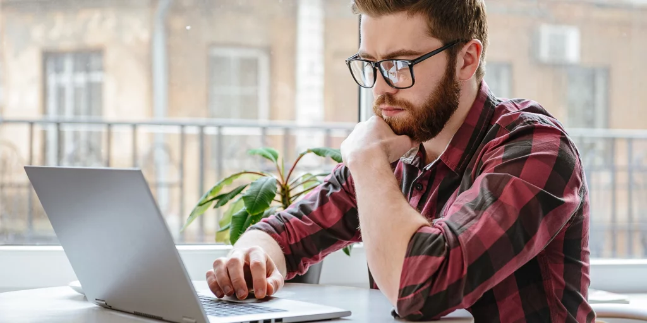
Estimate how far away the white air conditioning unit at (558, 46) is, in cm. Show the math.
Edges: (537, 43), (580, 43)
Physical size ≈ 29.7 cm
Size in pixels = 580 - 537 = 43 px
Focal length ≈ 610 px
Distance from the camera = focal length * physical size / size in pixels = 610 * 29.7 / 43 = 421.3 cm
